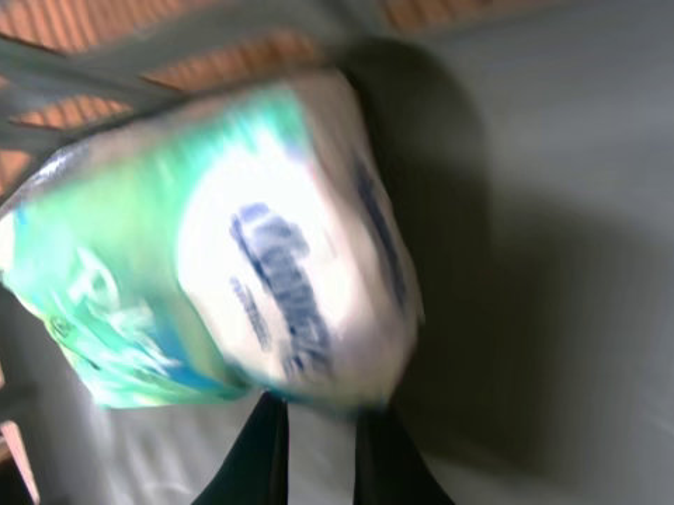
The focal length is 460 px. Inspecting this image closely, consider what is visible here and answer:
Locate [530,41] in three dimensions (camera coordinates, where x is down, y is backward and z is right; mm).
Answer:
(-41, -89, 37)

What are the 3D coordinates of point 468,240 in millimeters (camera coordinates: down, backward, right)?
(-3, -103, 29)

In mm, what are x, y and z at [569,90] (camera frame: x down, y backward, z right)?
(-31, -89, 44)

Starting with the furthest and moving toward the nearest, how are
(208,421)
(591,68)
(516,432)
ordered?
(208,421) → (516,432) → (591,68)

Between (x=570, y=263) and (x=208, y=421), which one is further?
(x=208, y=421)

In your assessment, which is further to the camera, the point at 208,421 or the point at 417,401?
the point at 208,421

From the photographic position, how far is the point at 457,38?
3.75 inches

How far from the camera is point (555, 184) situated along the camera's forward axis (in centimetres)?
9.3

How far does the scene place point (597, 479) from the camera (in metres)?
0.102

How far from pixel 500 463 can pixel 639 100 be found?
0.084 m

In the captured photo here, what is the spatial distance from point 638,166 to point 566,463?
6.6 cm

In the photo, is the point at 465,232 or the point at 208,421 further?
the point at 208,421

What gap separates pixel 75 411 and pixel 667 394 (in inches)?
7.76

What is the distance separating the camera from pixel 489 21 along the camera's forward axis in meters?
0.093

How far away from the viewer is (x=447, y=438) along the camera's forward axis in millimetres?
115

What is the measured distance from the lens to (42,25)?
145mm

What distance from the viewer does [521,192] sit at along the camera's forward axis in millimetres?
96

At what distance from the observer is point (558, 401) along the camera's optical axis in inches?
4.02

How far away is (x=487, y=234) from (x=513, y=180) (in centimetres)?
1.3

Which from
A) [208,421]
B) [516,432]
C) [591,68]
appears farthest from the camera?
[208,421]

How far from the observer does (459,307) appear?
0.107 metres
